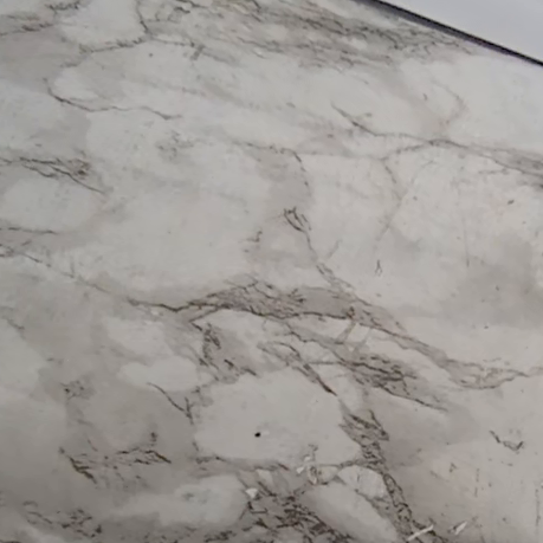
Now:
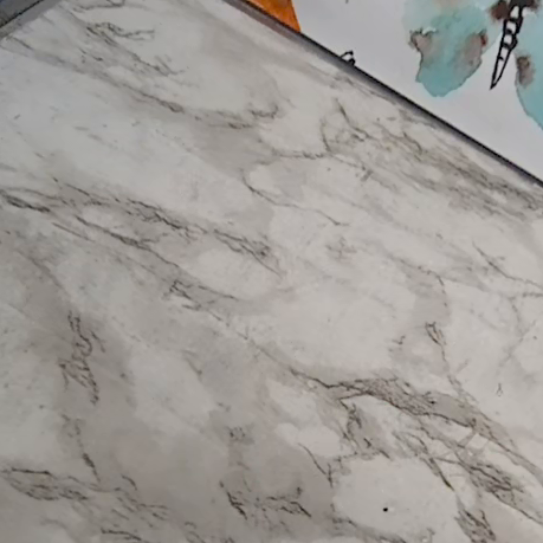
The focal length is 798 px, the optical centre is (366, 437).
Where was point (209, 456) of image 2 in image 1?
[44, 421]
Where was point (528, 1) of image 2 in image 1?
out of view
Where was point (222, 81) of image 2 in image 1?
out of view
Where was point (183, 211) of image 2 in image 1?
out of view
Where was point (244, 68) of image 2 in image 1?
out of view
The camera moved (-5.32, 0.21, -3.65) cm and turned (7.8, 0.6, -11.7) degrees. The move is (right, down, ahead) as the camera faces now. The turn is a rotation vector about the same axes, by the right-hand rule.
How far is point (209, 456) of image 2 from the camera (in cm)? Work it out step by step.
In image 1: (44, 421)
Lens distortion: small
With the camera's turn undone = (44, 421) rotated by (-7.8, -0.6, 11.7) degrees = (33, 463)
Shift in x = 33 - 209 = -176 px
Pixels from centre = 33 - 366 = -333 px
Depth = (focal length * move right - pixels from centre * move ahead) / shift = (798 * (-5.32) - (-333) * (-3.65)) / (-176) = (-4245.36 - 1215.45) / (-176) = -5460.81 / (-176) = 31.0 cm
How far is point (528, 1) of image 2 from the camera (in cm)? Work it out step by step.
In image 1: out of view, so can't triangulate
Depth by eye: about 45.6 cm
